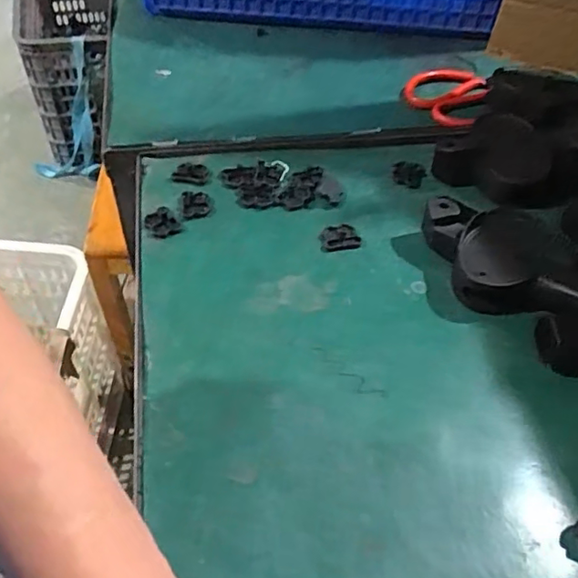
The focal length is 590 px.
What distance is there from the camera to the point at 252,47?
0.690 m

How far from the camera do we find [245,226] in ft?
1.625

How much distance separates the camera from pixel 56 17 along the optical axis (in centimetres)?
182.9

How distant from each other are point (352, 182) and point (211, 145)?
0.140 m

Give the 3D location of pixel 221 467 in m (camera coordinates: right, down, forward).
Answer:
(-0.042, 0.111, 0.365)

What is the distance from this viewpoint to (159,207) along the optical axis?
497 millimetres

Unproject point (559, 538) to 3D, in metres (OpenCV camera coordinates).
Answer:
(0.159, 0.146, 0.344)

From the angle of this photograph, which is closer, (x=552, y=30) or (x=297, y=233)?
(x=297, y=233)

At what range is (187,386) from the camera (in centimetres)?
40.1

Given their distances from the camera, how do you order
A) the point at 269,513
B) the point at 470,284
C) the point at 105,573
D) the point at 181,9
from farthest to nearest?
the point at 181,9
the point at 470,284
the point at 269,513
the point at 105,573

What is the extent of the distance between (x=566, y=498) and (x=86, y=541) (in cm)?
28.8

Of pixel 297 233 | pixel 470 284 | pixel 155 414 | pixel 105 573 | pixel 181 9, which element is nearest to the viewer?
pixel 105 573

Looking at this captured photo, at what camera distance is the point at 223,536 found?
1.112ft

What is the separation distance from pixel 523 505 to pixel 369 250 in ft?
0.733

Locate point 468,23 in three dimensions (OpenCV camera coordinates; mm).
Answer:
(208, -308, 681)

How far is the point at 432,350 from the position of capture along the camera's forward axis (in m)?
0.426

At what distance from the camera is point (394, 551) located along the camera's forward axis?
34.3cm

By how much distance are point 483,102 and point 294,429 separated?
394mm

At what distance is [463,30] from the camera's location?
0.688 meters

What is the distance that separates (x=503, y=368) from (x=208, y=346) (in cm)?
21.0

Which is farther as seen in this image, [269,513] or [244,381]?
[244,381]

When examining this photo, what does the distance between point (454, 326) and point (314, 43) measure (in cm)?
43.4
